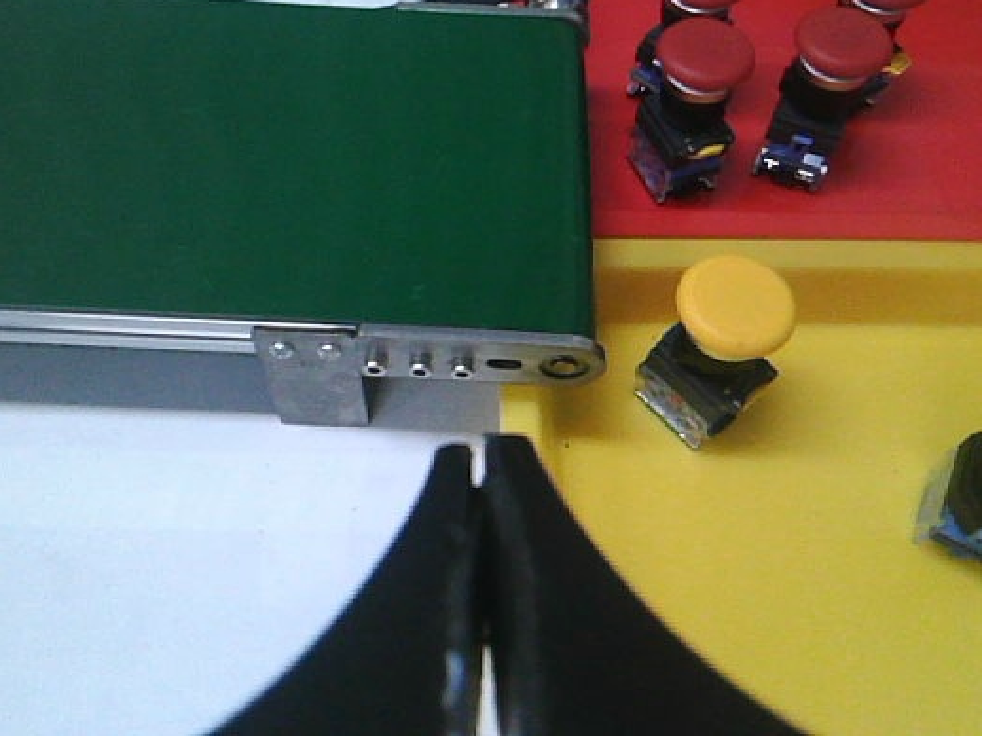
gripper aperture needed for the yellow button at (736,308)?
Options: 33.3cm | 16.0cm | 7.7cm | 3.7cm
3.7cm

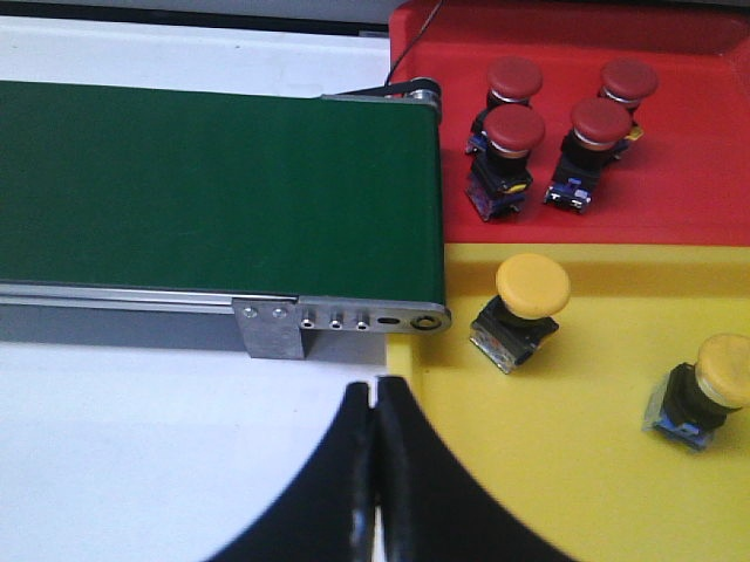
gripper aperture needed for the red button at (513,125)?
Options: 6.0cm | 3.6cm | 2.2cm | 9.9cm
3.6cm

